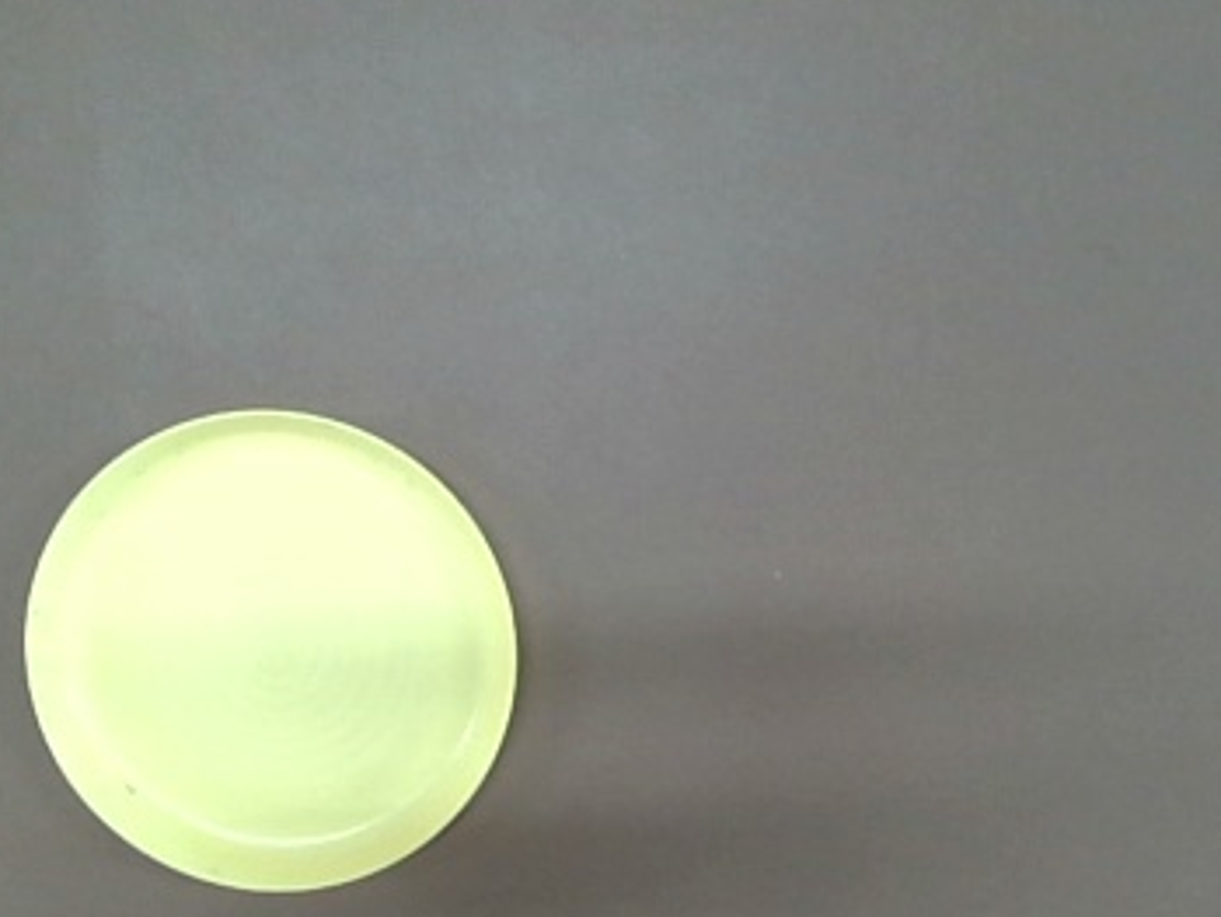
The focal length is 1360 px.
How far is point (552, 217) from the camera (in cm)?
49.6
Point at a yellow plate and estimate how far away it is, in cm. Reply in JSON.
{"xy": [270, 625], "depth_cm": 52.3}
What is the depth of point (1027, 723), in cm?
52.9
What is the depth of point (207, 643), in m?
0.52
